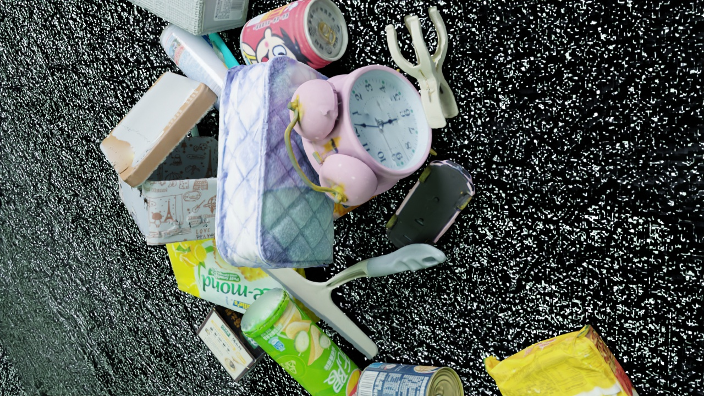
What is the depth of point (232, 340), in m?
0.814
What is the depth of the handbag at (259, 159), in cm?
48.6
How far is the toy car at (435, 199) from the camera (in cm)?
50.8
